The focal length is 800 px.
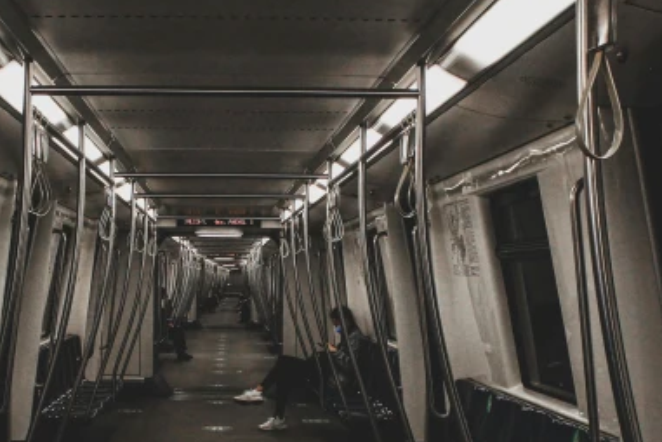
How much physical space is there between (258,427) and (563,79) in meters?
7.11

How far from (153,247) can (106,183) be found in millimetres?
4259

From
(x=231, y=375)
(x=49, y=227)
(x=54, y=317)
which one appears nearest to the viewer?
(x=49, y=227)

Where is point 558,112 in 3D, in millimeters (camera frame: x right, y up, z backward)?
(1046, 495, -3985)

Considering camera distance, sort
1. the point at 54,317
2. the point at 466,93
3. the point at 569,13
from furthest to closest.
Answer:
the point at 54,317, the point at 466,93, the point at 569,13

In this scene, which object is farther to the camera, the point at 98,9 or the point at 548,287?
the point at 548,287

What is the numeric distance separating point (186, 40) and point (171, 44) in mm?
91

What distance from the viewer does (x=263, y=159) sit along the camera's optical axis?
6.83m

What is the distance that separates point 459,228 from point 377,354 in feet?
9.42

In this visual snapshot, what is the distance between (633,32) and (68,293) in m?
3.60

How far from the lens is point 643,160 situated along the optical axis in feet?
11.9

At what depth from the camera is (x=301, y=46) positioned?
3.70m

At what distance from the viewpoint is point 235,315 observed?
4059cm

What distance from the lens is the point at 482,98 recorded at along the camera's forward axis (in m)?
3.94

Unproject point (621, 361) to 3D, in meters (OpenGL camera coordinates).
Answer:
(0.74, -0.37, -2.17)

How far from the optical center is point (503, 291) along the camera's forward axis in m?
6.25

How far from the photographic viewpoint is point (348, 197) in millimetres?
8656

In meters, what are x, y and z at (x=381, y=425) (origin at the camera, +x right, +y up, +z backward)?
(0.48, -2.00, -7.83)

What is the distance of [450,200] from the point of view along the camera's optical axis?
660 centimetres

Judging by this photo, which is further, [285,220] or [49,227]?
[285,220]

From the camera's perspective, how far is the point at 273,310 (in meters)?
17.0

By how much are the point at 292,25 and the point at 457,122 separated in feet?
4.54
